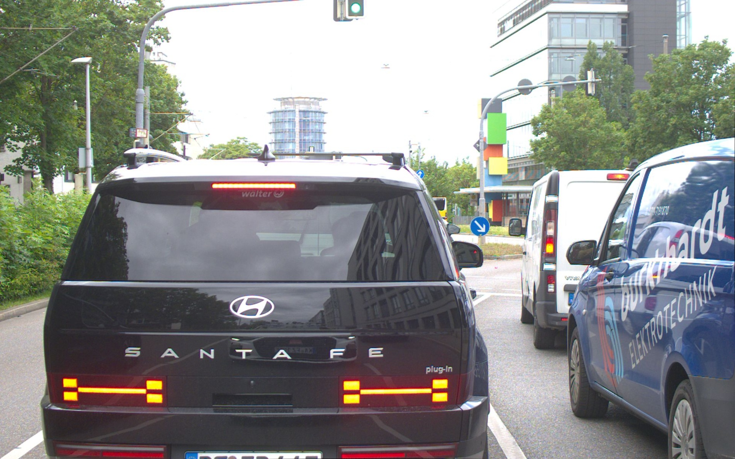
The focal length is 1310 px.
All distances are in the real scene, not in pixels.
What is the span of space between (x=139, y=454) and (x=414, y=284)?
3.95 ft

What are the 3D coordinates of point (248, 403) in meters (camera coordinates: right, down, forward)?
(-0.43, 0.66, 4.87)

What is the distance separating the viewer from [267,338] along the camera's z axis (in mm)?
4857

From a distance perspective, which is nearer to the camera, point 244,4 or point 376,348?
point 376,348

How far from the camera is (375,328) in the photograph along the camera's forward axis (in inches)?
193

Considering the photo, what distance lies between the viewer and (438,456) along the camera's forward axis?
4.92 m

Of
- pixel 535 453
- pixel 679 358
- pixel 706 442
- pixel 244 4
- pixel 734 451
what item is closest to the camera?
pixel 734 451

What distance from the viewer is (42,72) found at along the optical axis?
142 ft

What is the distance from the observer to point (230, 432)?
193 inches

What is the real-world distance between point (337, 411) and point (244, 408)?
36cm

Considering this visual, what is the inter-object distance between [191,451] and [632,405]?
3.94 m

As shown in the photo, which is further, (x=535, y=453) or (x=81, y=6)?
(x=81, y=6)

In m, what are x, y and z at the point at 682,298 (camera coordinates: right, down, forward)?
(1.59, 0.37, 6.59)

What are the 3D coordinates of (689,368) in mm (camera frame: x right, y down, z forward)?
(1568, 688, 6340)

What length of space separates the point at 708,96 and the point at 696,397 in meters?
60.1

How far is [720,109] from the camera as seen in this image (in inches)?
2579

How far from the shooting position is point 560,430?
9091 millimetres

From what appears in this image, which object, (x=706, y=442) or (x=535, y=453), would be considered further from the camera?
(x=535, y=453)

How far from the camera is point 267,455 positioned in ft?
15.8

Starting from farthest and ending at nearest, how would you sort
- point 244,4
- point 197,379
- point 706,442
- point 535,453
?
1. point 244,4
2. point 535,453
3. point 706,442
4. point 197,379

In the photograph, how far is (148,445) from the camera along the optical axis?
190 inches

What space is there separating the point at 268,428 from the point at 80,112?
153ft

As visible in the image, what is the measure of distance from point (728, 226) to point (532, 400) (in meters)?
4.58
